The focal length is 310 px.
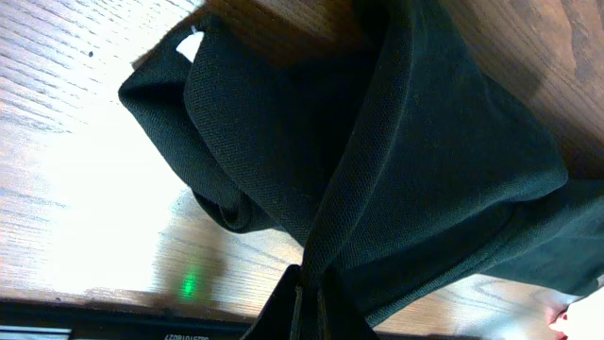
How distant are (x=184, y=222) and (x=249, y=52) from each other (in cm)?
14.3

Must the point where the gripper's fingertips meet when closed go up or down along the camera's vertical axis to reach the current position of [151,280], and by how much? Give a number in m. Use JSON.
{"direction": "down", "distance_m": 0.066}

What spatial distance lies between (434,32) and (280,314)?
162 mm

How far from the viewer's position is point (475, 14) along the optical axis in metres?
0.166

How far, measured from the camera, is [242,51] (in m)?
0.150

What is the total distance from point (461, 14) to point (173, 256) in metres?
0.268

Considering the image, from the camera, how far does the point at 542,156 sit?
0.221 m

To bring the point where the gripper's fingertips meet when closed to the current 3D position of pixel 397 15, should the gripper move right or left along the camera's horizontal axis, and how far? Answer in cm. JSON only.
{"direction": "right", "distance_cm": 4.5}

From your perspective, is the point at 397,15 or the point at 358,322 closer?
the point at 358,322

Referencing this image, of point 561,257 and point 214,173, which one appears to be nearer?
point 214,173

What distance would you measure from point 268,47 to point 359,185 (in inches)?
3.73

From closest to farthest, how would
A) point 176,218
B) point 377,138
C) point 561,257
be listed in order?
1. point 377,138
2. point 176,218
3. point 561,257

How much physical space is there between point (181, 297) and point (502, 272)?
1.250 ft

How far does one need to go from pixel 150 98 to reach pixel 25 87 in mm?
57

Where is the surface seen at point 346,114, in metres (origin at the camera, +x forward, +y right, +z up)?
(0.179, 0.025, 0.033)

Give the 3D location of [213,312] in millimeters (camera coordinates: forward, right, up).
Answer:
(335, -99, -155)

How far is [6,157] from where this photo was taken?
17.3cm

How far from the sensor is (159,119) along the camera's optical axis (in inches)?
6.43

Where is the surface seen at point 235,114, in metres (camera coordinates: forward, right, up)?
(0.145, -0.032, 0.026)

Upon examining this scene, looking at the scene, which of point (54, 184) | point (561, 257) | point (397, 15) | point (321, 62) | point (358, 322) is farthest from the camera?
point (561, 257)

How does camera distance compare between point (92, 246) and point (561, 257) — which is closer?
point (92, 246)

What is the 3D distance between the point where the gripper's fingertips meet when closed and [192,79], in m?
0.101

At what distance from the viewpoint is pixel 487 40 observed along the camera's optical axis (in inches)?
7.00

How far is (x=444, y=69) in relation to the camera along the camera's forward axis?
175 millimetres

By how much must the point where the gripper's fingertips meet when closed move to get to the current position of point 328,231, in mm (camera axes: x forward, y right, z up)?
(5, 9, 14)

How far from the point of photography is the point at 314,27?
0.513 ft

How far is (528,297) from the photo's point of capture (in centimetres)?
48.3
